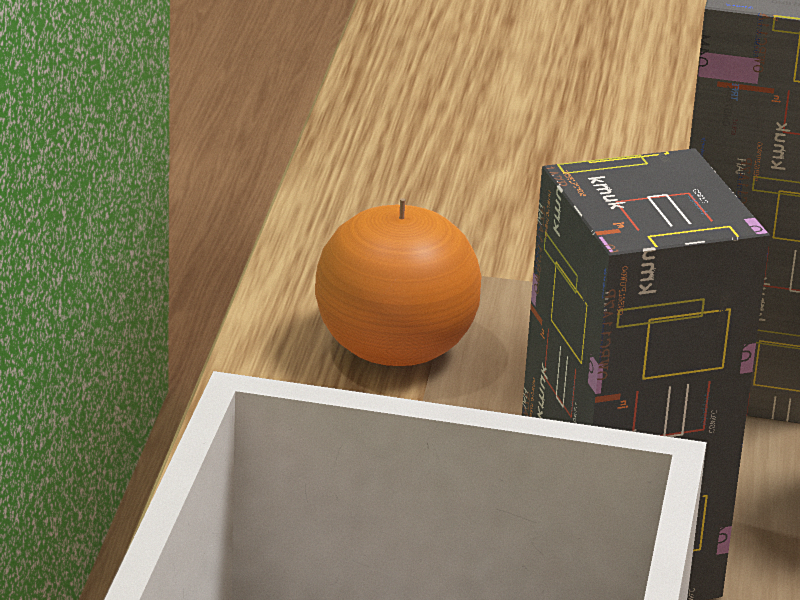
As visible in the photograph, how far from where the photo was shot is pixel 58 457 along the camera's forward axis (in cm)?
216.8

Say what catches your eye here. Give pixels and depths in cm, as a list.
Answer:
- box (650,317): 111.5 cm

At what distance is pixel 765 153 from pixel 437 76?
405 millimetres

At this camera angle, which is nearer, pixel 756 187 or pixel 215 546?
pixel 215 546

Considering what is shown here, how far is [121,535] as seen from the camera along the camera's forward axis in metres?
2.384

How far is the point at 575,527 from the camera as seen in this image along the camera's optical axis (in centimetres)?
111.1

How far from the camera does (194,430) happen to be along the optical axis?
1.084m

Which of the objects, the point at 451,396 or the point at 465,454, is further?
the point at 451,396

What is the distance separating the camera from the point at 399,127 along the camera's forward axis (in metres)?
1.574

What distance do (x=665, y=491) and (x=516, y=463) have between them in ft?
0.223

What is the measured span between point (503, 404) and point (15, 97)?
2.244 feet

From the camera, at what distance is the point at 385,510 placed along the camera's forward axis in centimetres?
112.5

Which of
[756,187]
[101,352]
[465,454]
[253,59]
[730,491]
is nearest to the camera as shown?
[465,454]

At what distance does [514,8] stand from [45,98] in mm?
426

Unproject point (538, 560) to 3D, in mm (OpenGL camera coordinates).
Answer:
(56, -105, -1122)

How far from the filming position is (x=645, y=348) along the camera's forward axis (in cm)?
112.2

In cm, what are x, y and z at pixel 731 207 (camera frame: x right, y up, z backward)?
(13.5, 3.8, -112.9)

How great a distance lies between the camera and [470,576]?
1133mm
